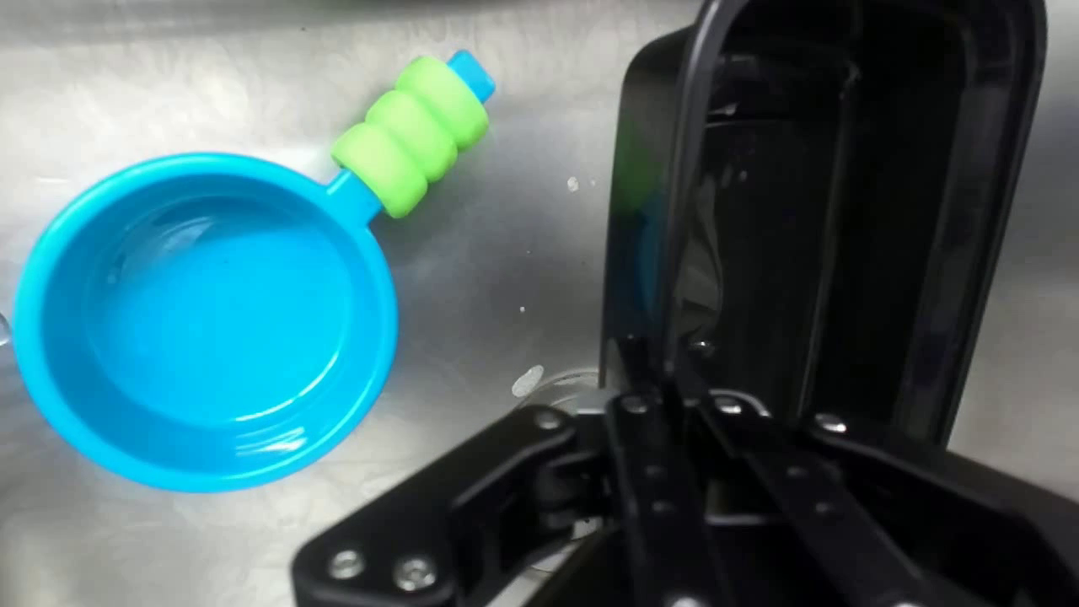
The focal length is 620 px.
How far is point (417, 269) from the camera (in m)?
0.28
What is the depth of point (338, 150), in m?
0.21
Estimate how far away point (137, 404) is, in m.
0.23
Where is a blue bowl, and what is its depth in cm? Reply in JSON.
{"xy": [204, 319], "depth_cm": 23.6}
